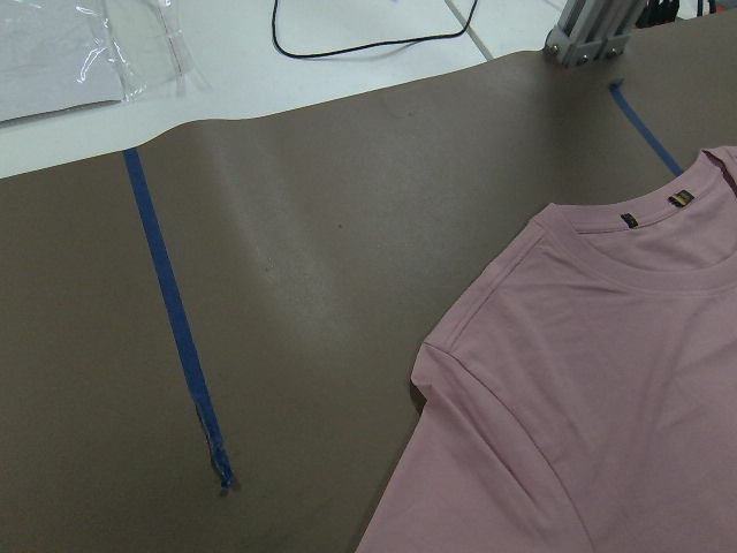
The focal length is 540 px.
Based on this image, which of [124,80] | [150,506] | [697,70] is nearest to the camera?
[150,506]

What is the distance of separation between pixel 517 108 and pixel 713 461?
0.297m

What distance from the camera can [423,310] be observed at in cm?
35.4

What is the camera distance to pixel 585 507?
0.989 feet

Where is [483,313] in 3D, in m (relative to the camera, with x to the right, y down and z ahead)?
(0.075, 0.023, 0.354)

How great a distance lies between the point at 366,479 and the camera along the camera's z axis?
0.985 feet

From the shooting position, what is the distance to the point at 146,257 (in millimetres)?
355

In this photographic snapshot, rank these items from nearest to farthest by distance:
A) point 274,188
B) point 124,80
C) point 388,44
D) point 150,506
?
point 150,506, point 274,188, point 124,80, point 388,44

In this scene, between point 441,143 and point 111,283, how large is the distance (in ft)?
0.863

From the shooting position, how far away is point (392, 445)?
311mm

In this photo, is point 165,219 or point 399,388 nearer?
point 399,388

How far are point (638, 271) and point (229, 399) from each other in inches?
11.51

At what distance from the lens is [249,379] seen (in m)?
0.321

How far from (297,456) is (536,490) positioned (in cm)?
13.6

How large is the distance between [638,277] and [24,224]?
1.393 feet

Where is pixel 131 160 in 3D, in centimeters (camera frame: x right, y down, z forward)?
(-17.3, -8.7, 39.0)

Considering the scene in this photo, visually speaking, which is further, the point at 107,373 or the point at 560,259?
the point at 560,259

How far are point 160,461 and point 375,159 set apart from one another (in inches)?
10.07

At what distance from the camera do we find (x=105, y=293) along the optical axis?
340 millimetres

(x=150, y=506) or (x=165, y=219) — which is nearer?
(x=150, y=506)

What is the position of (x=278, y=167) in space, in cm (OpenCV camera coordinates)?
(-6.8, -8.4, 40.1)

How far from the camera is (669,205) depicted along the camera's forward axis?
0.414 m

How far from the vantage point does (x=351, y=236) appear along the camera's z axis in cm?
37.7
